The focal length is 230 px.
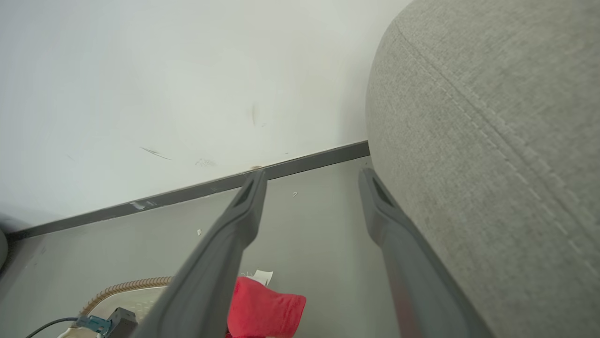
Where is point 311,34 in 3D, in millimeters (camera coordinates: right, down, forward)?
(18, -195, 342)

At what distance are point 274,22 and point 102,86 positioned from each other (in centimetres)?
32.0

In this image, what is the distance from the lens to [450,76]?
0.411 feet

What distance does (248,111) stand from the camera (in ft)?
1.45

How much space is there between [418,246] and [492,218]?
48mm

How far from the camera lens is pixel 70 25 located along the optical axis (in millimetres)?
320

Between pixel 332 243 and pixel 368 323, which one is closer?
pixel 368 323

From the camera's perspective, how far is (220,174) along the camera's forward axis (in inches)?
22.82

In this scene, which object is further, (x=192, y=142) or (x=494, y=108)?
(x=192, y=142)

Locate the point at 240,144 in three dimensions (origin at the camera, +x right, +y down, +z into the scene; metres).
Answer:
(-0.128, -0.050, 0.506)

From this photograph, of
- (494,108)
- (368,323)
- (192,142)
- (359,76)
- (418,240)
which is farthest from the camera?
(192,142)

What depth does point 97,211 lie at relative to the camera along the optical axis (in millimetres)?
696

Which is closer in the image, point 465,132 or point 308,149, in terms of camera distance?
point 465,132

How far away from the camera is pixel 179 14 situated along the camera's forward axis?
0.32 meters

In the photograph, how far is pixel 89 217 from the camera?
718 millimetres

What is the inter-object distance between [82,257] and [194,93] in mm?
629

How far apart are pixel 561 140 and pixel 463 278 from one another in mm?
69

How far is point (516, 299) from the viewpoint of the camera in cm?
7.9

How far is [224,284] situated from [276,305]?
0.734 feet

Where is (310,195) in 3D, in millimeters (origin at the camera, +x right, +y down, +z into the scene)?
(24, 63, 520)

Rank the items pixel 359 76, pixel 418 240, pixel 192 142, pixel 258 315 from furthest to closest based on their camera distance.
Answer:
pixel 192 142 → pixel 359 76 → pixel 258 315 → pixel 418 240

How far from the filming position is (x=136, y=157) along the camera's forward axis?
528mm

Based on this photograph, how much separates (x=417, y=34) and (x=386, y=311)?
355mm
